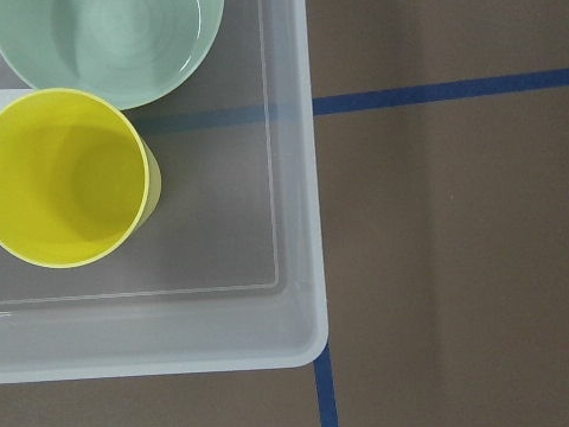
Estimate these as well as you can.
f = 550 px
Give an estimate of the distance between the point at (x=381, y=43) and the point at (x=526, y=227). Report lengths in cm. No need to be exact. Number only.
14

Find the distance between the point at (x=161, y=408) and the camera. Report lengths in cm. No need to be exact. Number only.
32

How far apart are the point at (x=161, y=408) and the point at (x=70, y=392) in real space, point to point in cm? No need to be exact. Number only.
5

So how far away from us is the point at (x=381, y=43) in this picture in cm? No need to be exact. Number only.
32

What's the range from the camera to the point at (x=558, y=80) in cm? No need to be exact. Number only.
32

More than 10 cm between the camera and the point at (x=286, y=300)?
Yep.

how far away is the point at (x=70, y=392) from the camera in this shot
Report lengths in cm. No need to be exact. Number only.
32

